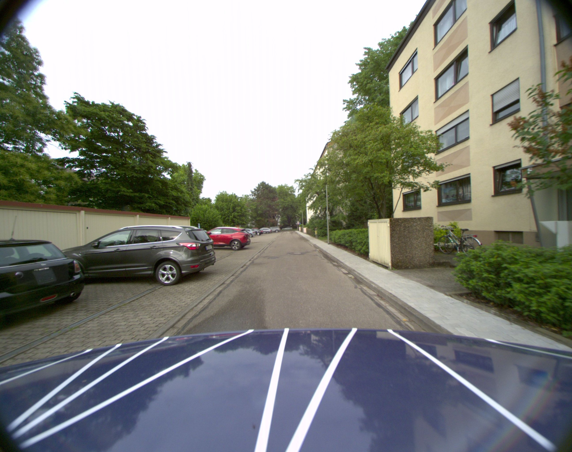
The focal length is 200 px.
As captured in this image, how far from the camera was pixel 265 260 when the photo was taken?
10.1 metres

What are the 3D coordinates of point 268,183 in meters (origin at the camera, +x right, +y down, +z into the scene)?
(-5.95, -14.65, 65.24)

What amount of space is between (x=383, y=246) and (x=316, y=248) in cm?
800

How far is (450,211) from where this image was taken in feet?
32.0

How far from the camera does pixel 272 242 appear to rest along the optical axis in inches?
848

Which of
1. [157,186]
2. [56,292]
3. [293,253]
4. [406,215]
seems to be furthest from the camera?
[157,186]

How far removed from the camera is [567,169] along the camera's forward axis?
8.65ft

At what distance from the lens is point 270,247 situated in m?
15.8

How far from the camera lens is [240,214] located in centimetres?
4797

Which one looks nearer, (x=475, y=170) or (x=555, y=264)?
(x=555, y=264)

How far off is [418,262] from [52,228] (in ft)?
39.5

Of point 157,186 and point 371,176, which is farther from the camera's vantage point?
point 157,186

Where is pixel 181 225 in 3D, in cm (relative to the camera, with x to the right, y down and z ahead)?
(-800, -23, 1524)

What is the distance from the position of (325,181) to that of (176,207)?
1596 centimetres

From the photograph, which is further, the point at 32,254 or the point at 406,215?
the point at 406,215

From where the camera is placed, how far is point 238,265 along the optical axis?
8930mm

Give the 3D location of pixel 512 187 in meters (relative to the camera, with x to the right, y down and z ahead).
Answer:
(11.51, -2.11, 10.26)

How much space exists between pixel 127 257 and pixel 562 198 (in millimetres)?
8639

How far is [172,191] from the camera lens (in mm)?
20127

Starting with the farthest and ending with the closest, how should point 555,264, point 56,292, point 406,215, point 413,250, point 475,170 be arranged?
1. point 406,215
2. point 475,170
3. point 413,250
4. point 56,292
5. point 555,264

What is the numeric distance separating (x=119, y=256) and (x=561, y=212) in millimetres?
12542

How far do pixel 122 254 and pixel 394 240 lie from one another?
25.1 feet

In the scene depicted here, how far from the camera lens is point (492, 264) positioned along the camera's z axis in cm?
317
